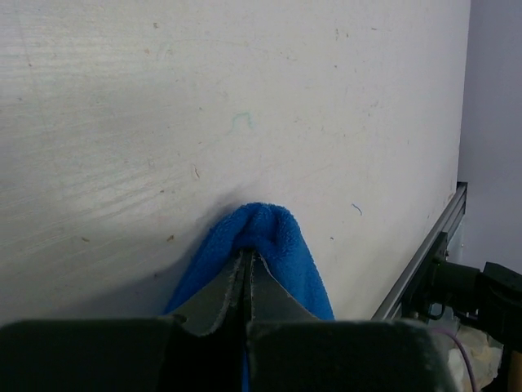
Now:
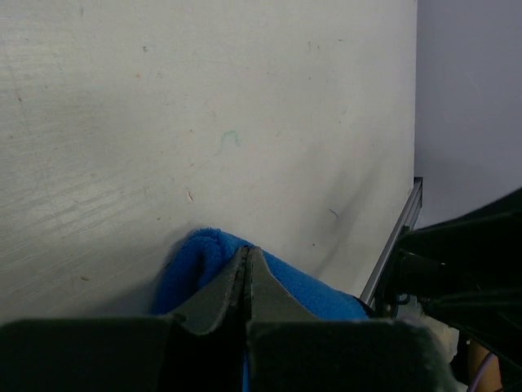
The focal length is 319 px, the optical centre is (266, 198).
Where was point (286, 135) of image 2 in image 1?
[306, 123]
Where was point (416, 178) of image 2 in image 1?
[459, 183]
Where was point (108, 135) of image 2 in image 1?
[115, 106]
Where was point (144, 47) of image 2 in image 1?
[155, 24]
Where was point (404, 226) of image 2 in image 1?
[441, 232]
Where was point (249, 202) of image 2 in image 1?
[261, 187]
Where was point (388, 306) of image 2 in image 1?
[416, 314]
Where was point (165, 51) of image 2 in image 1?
[176, 28]
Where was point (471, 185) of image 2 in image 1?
out of view
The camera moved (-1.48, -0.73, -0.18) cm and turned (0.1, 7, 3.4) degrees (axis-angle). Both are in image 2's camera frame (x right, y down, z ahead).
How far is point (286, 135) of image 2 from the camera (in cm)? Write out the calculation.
In image 1: (306, 123)
Lens distortion: small
Corrected for the turn = (306, 123) rotated by (-0.1, -7, -3.4) degrees = (262, 123)
Disparity in x = 262 - 286 = -24 px
Pixels from centre = 262 - 266 = -4 px
Depth = (focal length × move right - pixels from centre × move ahead) / disparity = (319 × (-1.48) - (-4) × (-0.18)) / (-24) = (-472.12 - 0.72) / (-24) = -472.84 / (-24) = 19.7 cm
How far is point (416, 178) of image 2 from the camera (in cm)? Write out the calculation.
In image 1: (459, 183)
Lens distortion: small
Corrected for the turn = (459, 183) rotated by (-0.1, -7, -3.4) degrees = (408, 175)
Disparity in x = 408 - 416 = -8 px, too small to triangulate
Estimated depth ≈ 71.7 cm
